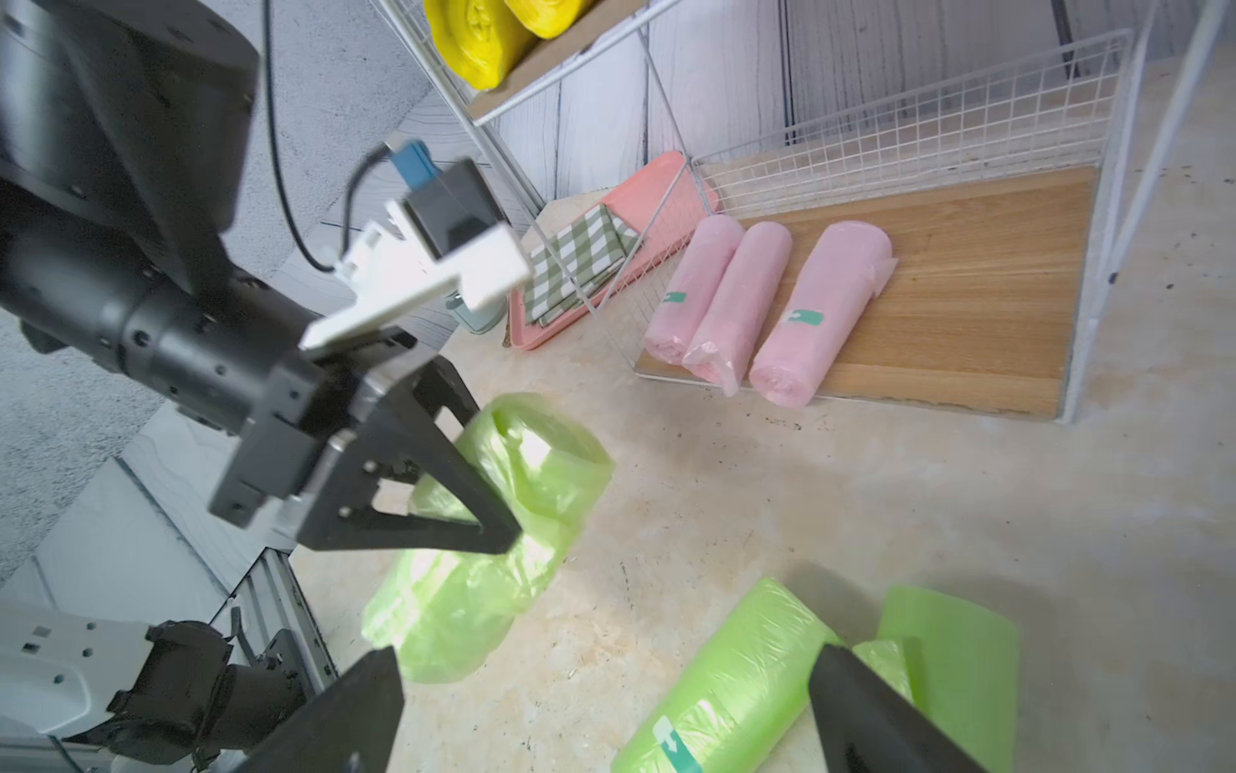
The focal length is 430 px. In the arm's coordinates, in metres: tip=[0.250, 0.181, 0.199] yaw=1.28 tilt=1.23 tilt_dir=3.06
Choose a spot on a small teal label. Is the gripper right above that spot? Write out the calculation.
Small teal label: at (807, 318)
Where the gripper would land: (788, 738)
Offset right in the picture ~ 0.072 m
Offset up in the picture ~ 0.205 m
Picture right, in the arm's axes = (cos(yaw), sin(yaw)) = (cos(1.28), sin(1.28)) = (0.287, 0.958)
Picture up, in the arm's axes = (-sin(yaw), cos(yaw)) = (-0.958, 0.287)
Move = offset right * picture right + offset up * picture up = 0.072 * (0.287, 0.958) + 0.205 * (-0.958, 0.287) = (-0.176, 0.128) m
Target = tip + move = (0.250, 0.181) + (-0.176, 0.128) = (0.074, 0.309) m
Length of the move = sqrt((-0.176)**2 + 0.128**2) = 0.218 m
Lined up (within 0.02 m)? 0.218 >= 0.02, so no
